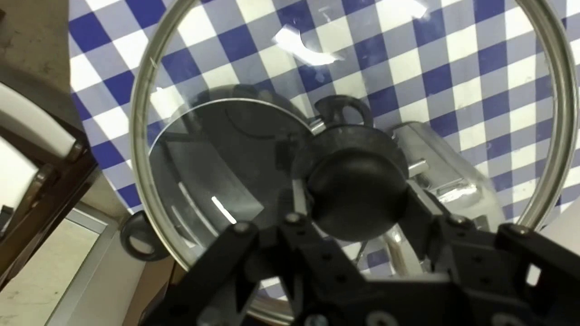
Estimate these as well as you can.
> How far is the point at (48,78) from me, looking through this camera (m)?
approx. 1.139 m
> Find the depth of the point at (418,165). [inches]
approx. 16.7 in
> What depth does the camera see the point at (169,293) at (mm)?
approx. 89 mm
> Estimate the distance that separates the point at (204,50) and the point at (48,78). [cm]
approx. 99.4 cm
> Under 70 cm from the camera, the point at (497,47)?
yes
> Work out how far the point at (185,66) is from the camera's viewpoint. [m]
approx. 0.464 m
